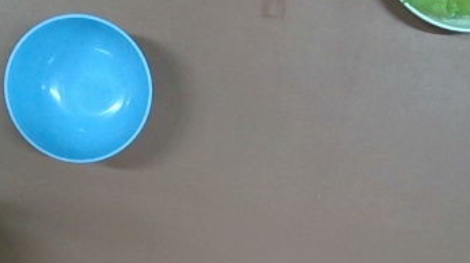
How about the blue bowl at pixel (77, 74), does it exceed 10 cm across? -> yes
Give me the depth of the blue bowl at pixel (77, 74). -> About 52.9 cm from the camera.
